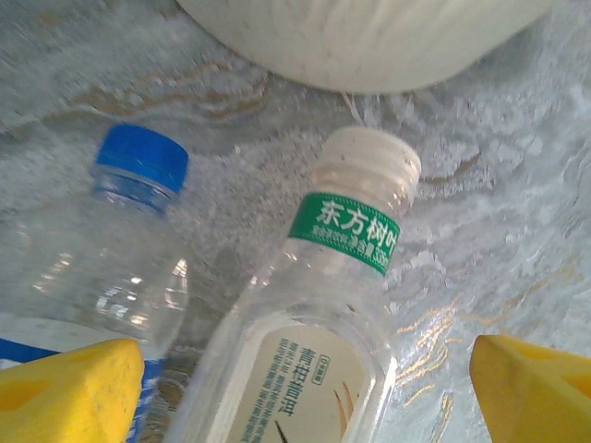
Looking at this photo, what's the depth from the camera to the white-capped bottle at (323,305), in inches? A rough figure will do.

Approximately 4 inches.

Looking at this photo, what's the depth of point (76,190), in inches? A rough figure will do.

Approximately 6 inches.

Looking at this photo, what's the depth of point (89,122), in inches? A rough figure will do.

Approximately 6 inches.

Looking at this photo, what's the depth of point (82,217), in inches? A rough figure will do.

Approximately 6 inches.

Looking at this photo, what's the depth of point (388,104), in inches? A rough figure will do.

Approximately 7 inches.

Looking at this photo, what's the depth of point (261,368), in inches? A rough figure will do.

Approximately 4 inches.

